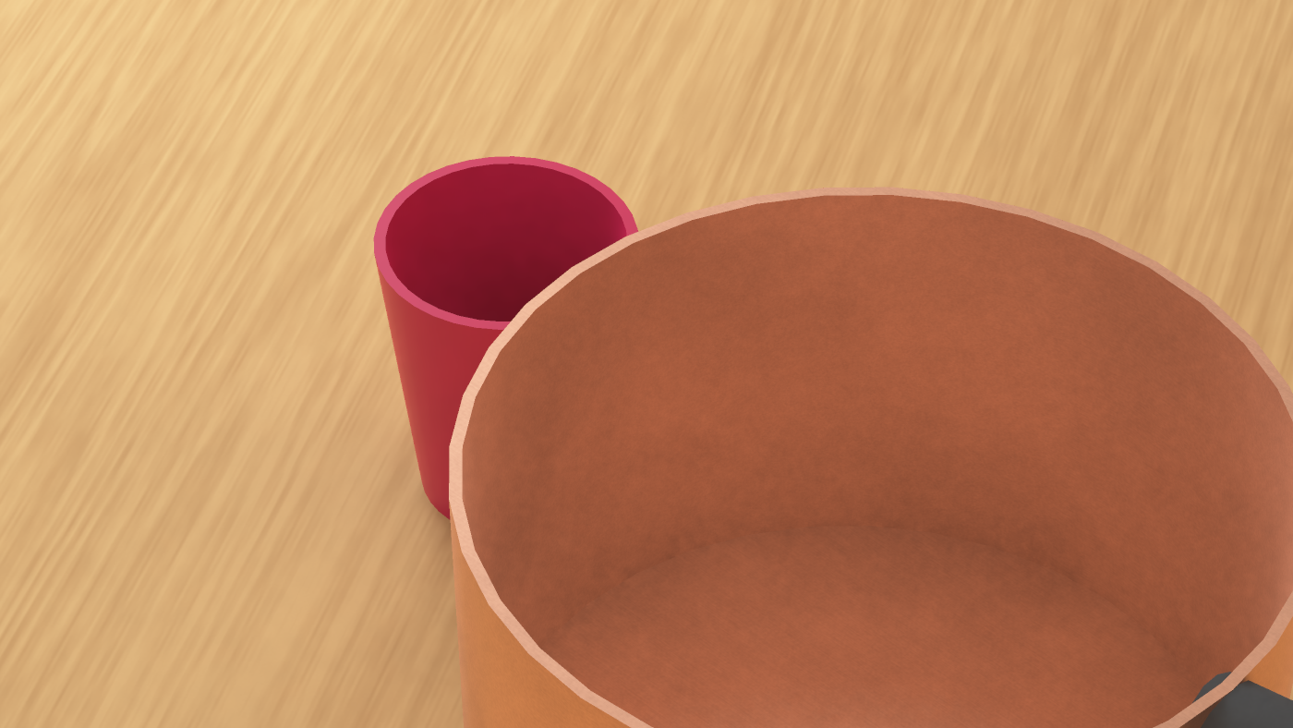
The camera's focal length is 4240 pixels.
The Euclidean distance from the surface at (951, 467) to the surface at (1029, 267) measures 7 cm.
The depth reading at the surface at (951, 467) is 110 cm.
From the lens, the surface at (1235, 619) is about 104 cm away.
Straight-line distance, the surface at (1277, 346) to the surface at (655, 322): 21 cm.
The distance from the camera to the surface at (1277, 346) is 117 cm.
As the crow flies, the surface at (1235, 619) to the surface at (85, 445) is 31 cm.
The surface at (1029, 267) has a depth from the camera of 105 cm.
